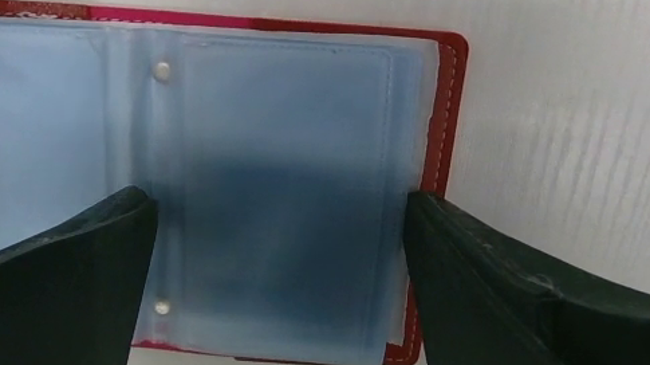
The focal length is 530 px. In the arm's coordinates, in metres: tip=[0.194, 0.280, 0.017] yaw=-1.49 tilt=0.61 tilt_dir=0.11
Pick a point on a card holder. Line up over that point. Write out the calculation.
Card holder: pixel (263, 181)
Where the gripper would land: (277, 202)
Error right in the picture ≈ -0.004 m
Error up in the picture ≈ 0.006 m
Picture right, in the arm's axes = (cos(yaw), sin(yaw)) = (cos(-1.49), sin(-1.49)) = (0.081, -0.997)
Picture up, in the arm's axes = (-sin(yaw), cos(yaw)) = (0.997, 0.081)
Move = error right · picture right + error up · picture up = -0.004 · (0.081, -0.997) + 0.006 · (0.997, 0.081) = (0.006, 0.004) m
New position = tip + move = (0.194, 0.280) + (0.006, 0.004) = (0.200, 0.284) m
Distance to move = √(0.006² + 0.004²) = 0.007 m
Lined up already (within 0.02 m)? 0.007 < 0.02, so yes
